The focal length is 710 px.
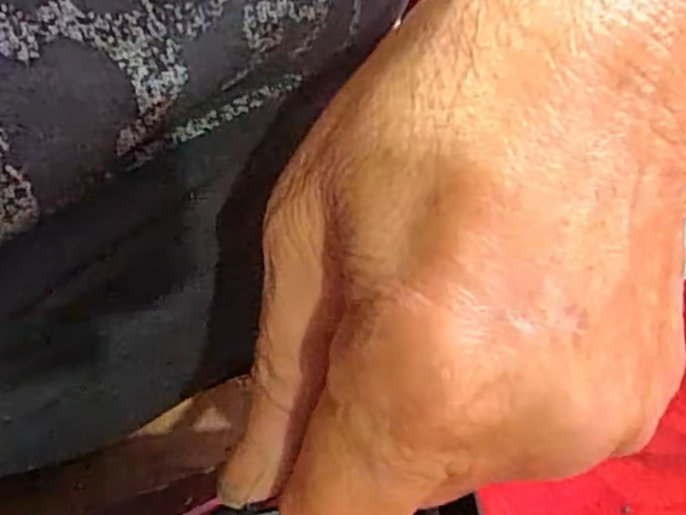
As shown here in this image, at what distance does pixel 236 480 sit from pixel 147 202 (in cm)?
8.2

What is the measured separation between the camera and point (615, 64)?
118 mm

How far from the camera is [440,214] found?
11.2cm

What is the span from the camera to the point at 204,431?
23.1cm

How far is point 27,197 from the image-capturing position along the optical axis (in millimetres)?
155

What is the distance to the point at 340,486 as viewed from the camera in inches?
4.64

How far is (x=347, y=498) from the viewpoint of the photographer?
11.8cm

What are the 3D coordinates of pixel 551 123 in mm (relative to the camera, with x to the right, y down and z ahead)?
(33, -21, 115)

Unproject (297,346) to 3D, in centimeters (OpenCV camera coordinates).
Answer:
(-0.9, 1.7, 13.5)

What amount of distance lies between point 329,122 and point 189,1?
2.21 inches

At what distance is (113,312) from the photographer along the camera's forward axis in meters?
0.187

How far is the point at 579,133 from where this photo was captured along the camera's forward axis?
11.6 cm

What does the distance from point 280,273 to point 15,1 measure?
75 mm

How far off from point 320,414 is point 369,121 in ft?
0.169

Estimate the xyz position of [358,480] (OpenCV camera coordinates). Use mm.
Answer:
(3, 37, 115)

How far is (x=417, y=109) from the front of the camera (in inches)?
4.70
